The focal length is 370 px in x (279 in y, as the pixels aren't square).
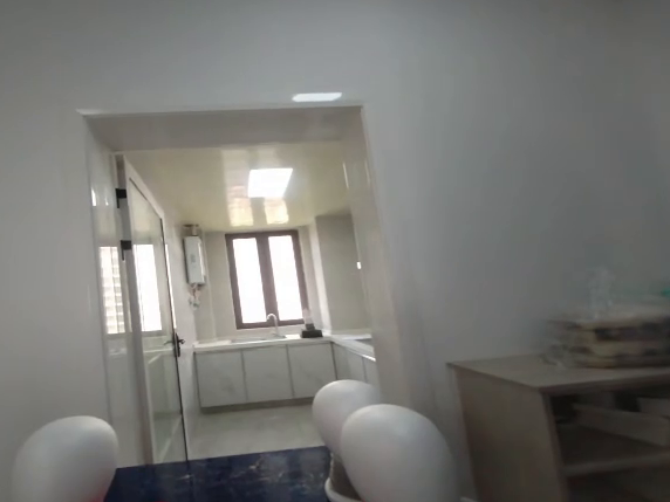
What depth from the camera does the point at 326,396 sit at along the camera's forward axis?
740mm

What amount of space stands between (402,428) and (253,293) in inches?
173.22

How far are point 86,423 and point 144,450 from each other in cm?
75.3

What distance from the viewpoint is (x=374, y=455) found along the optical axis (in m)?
0.508

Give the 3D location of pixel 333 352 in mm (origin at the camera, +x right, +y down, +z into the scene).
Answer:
(-25, 1441, 3869)

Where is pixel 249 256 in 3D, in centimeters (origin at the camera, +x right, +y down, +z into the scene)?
(-108.8, 8.6, 455.1)

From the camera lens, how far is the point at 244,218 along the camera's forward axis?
402.7 cm

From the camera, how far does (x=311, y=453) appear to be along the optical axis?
92.1 cm

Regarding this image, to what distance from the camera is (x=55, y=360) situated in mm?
817

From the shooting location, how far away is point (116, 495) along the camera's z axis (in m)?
0.736

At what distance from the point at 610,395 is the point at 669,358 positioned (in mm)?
290

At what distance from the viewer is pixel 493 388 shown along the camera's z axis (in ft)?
3.233

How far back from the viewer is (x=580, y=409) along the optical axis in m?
1.114

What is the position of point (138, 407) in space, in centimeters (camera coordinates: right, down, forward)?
(-66.1, 70.2, 108.4)

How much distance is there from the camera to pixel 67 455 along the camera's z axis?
0.502 m

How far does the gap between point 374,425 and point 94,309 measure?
0.797 metres
